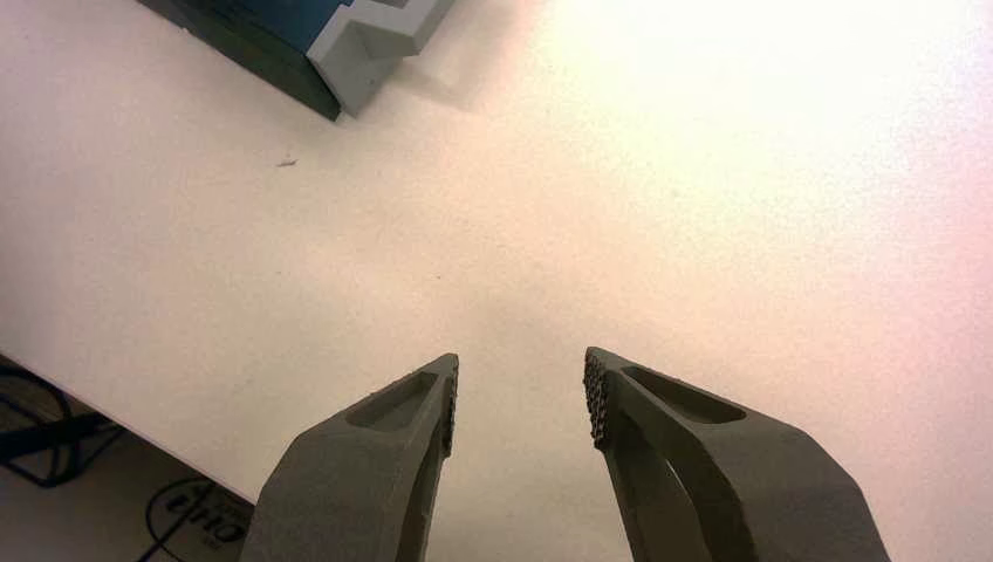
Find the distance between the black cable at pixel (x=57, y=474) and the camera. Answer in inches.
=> 21.3
